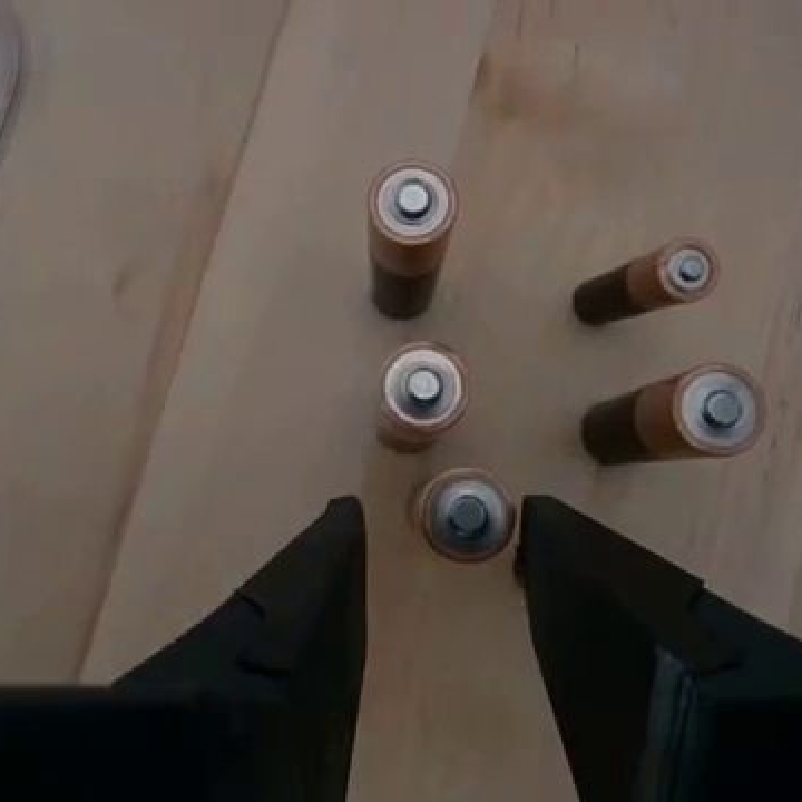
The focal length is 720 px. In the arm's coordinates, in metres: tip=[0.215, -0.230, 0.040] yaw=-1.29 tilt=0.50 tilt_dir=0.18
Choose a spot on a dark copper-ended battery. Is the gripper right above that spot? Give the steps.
Dark copper-ended battery: at (413, 203)
Going straight down, the gripper lands at: (432, 533)
Gap right in the picture ≈ -0.004 m
Gap up in the picture ≈ 0.049 m
Picture right, in the arm's axes = (cos(yaw), sin(yaw)) = (cos(-1.29), sin(-1.29)) = (0.277, -0.961)
Picture up, in the arm's axes = (-sin(yaw), cos(yaw)) = (0.961, 0.277)
Move = gap right × picture right + gap up × picture up = -0.004 × (0.277, -0.961) + 0.049 × (0.961, 0.277) = (0.046, 0.017) m
New position = tip + move = (0.215, -0.230) + (0.046, 0.017) = (0.261, -0.213) m
Length of the move = √(0.046² + 0.017²) = 0.049 m
Lined up (within 0.02 m)? 0.049 ≥ 0.02, so no
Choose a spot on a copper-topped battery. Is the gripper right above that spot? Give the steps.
Copper-topped battery: at (422, 375)
Going straight down, the gripper lands at: (432, 533)
Gap right in the picture ≈ -0.003 m
Gap up in the picture ≈ 0.023 m
Picture right, in the arm's axes = (cos(yaw), sin(yaw)) = (cos(-1.29), sin(-1.29)) = (0.277, -0.961)
Picture up, in the arm's axes = (-sin(yaw), cos(yaw)) = (0.961, 0.277)
Move = gap right × picture right + gap up × picture up = -0.003 × (0.277, -0.961) + 0.023 × (0.961, 0.277) = (0.021, 0.009) m
New position = tip + move = (0.215, -0.230) + (0.021, 0.009) = (0.236, -0.221) m
Length of the move = √(0.021² + 0.009²) = 0.023 m
Lined up (within 0.02 m)? 0.023 ≥ 0.02, so no
